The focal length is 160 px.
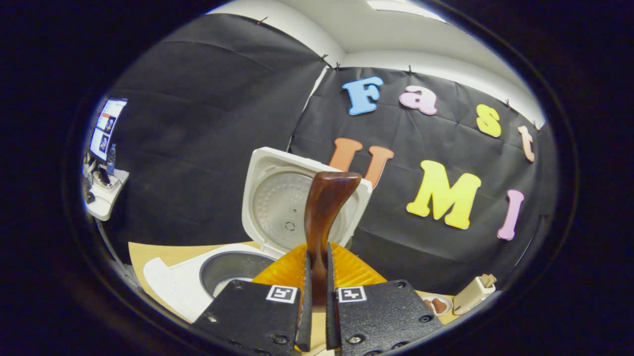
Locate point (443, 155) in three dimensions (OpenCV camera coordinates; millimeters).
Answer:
(650, -148, 629)

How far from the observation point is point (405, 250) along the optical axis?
613 mm

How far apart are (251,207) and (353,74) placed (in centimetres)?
127.8

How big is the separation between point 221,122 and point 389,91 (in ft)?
3.598

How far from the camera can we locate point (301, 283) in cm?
7.7

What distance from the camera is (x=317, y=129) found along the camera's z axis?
37.05 inches

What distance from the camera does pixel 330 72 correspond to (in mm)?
1019

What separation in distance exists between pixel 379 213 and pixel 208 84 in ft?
4.204

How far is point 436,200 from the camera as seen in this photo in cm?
60.6

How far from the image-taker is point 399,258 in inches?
24.16

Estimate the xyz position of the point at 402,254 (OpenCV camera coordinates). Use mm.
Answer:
(408, 408, 613)

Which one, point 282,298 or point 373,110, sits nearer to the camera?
point 282,298

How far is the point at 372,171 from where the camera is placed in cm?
77.3

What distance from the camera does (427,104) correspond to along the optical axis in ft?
2.274

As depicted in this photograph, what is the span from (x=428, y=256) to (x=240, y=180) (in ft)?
3.862

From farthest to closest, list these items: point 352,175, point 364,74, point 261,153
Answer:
1. point 364,74
2. point 261,153
3. point 352,175

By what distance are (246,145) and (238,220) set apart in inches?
22.34

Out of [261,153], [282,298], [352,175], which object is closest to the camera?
[282,298]

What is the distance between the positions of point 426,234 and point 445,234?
10.2 centimetres

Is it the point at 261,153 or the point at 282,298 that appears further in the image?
the point at 261,153

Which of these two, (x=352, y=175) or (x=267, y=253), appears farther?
(x=267, y=253)

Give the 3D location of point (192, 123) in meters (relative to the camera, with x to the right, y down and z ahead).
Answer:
(-0.703, -0.363, 0.620)

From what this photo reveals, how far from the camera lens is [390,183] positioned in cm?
72.6
